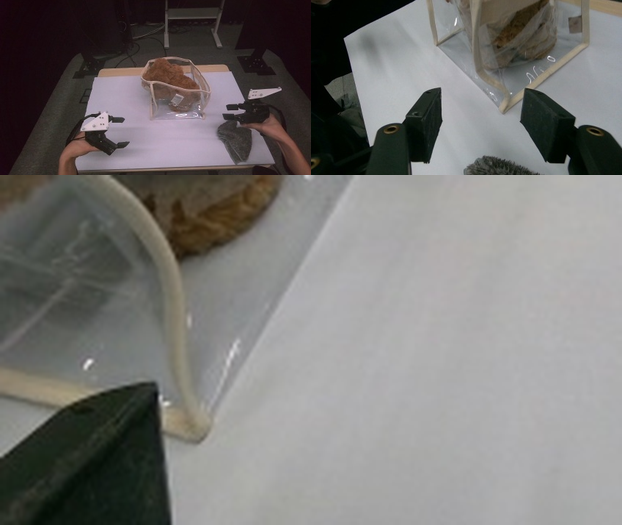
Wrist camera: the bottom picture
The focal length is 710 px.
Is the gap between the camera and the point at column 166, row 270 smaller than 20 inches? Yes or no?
Yes.
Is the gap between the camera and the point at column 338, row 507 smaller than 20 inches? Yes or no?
Yes.
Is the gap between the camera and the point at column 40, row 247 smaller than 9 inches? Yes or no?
No.
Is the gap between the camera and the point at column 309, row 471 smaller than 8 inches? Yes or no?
No.
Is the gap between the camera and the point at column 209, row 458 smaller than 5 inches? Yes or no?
No.
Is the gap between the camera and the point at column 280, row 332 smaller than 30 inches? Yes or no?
Yes.
